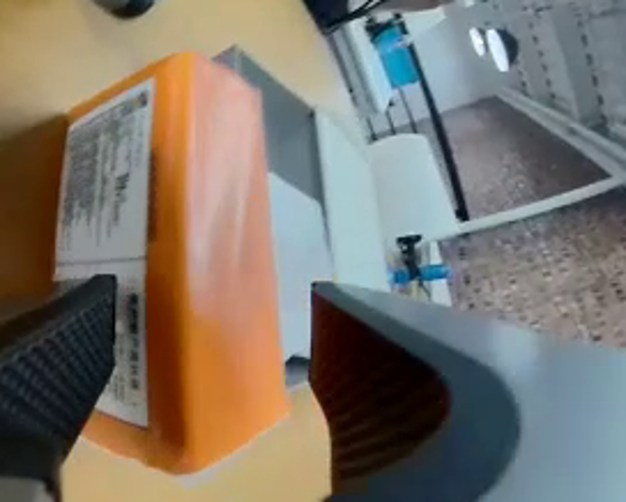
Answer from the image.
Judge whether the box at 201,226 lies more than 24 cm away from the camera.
No
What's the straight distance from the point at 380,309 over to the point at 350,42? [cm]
135.2
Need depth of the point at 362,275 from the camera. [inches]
14.4
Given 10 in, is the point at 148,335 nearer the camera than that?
Yes
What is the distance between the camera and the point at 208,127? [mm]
105
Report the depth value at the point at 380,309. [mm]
82
